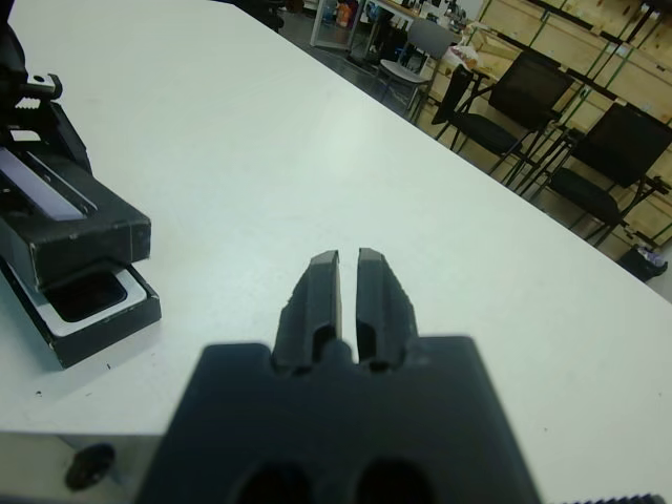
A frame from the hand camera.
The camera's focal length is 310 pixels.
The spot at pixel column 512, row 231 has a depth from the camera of 0.406 m.
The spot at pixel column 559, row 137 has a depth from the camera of 1.911 m.
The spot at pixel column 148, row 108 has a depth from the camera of 0.318 m.
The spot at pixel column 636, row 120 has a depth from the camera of 1.701 m.
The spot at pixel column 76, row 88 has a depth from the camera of 0.300 m.
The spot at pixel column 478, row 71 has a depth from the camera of 2.129 m.
